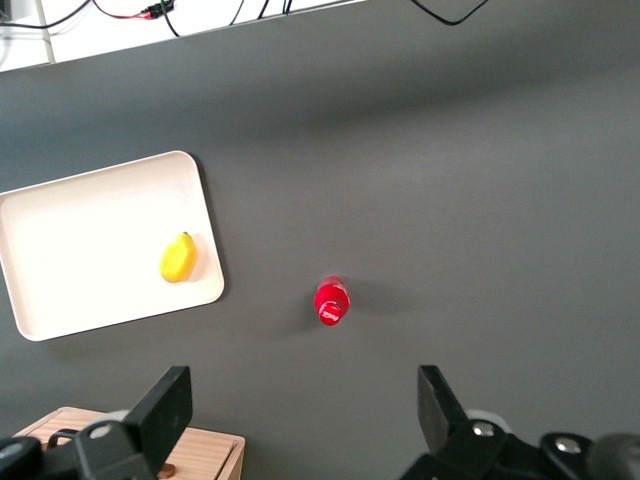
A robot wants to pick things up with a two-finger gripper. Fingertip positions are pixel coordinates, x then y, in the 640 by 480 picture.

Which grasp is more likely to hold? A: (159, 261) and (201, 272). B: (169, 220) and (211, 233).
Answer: A

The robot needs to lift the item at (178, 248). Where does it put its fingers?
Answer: [[164, 246], [202, 271]]

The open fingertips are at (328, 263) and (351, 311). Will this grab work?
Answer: No

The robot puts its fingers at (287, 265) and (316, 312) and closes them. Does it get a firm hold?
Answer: No

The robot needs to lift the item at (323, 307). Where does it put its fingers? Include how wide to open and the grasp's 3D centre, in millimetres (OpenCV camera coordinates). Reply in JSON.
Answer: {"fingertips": [[303, 311], [352, 304]], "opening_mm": 65, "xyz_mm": [5, 89, 511]}

